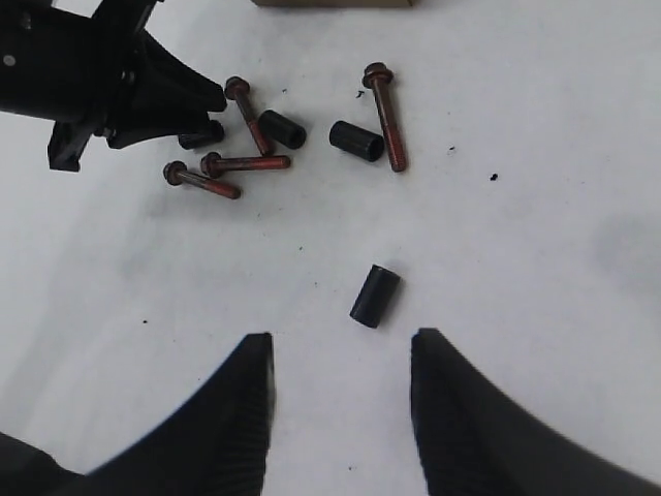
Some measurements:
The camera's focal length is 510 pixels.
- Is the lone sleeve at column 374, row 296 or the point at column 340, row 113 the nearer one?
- The lone sleeve at column 374, row 296.
